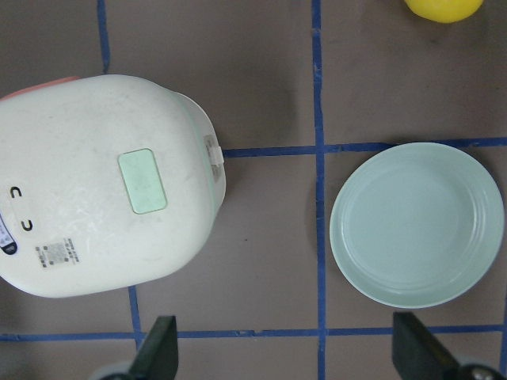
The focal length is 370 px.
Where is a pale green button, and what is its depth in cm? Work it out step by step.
Location: (138, 165)
Endpoints: (134, 151), (151, 211)
Span in pixels = √((151 - 134)² + (211 - 151)²) = 62 px
Physical span ≈ 4.5 cm
Depth = focal length · physical span / span in pixels = 370 · 4.5 / 62 = 26.9 cm
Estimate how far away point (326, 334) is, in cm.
48.4
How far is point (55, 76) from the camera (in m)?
0.43
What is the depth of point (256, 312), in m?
0.48
